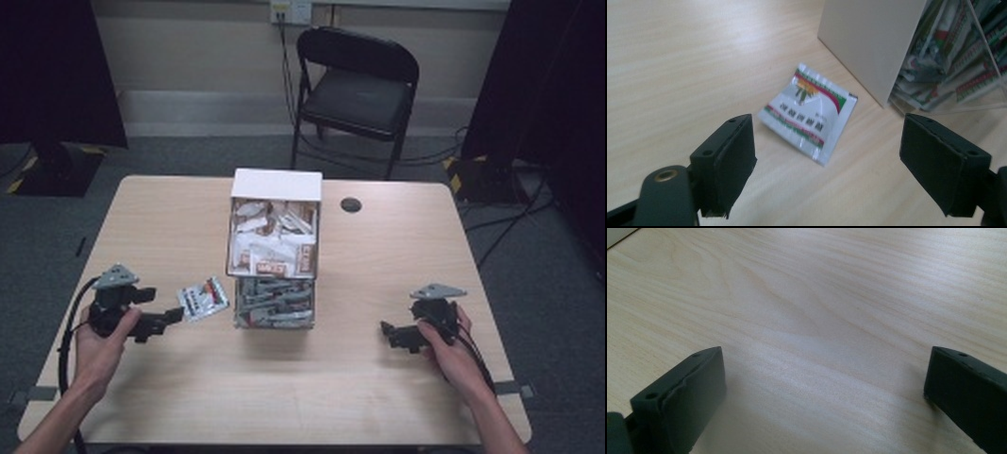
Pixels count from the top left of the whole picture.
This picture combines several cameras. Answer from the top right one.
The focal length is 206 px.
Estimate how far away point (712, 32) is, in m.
0.23
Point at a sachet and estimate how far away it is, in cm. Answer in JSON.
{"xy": [807, 113], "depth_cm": 18.3}
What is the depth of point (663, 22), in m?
0.22
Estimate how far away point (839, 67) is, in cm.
23.6
